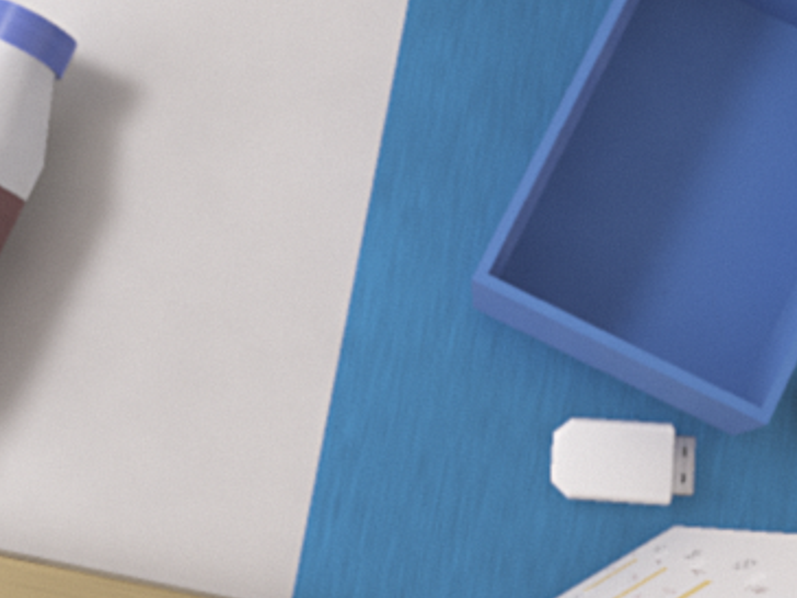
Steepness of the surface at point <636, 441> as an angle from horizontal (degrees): 1
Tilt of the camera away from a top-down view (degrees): 11
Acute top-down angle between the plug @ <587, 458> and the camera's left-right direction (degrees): 4
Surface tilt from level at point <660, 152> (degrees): 0
